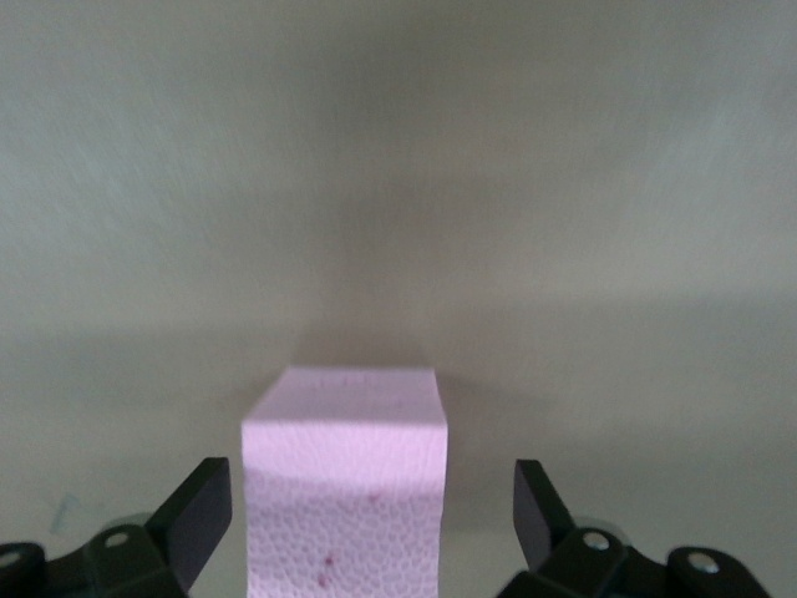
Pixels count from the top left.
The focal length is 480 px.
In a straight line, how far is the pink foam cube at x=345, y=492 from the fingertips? It's 3.2 cm.
